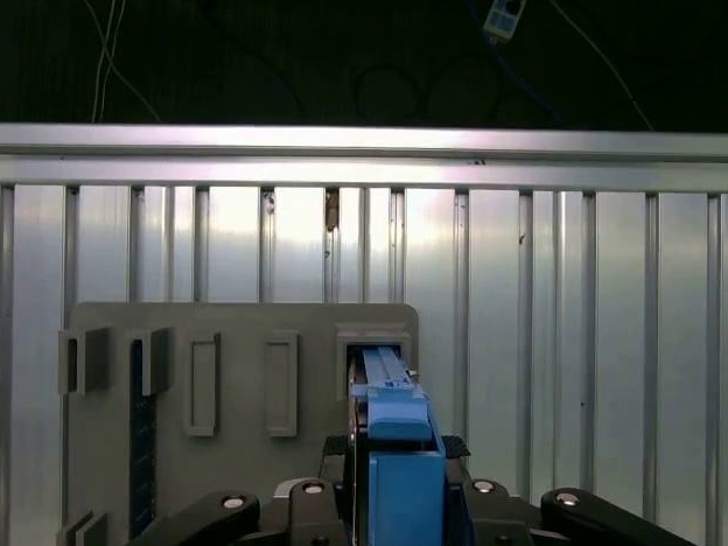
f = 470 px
Depth check: is the point at <455, 301> in front of the point at <288, 517> from the camera's point of view? Return JSON. -> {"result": false}
Do you think the point at <244, 8> or the point at <289, 508> is closer to the camera? Return JSON. -> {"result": "point at <289, 508>"}
Need depth of the point at <550, 439> from the camera. [centimeters] Return JSON. -> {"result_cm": 28.5}
What's the distance to the point at <679, 531> from the camera position? [centimeters] Return JSON. -> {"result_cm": 28.5}
how far away is the point at <153, 510> from the point at <679, 531>
[centimeters] Return JSON. -> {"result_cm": 32.2}
What is the true 3D distance from the point at <288, 517> to the point at <289, 508>? [centimeters] Return JSON. -> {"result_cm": 0.2}
Find the distance between the point at <153, 510> and the camera. [centimeters] Return JSON. -> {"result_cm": 26.7}
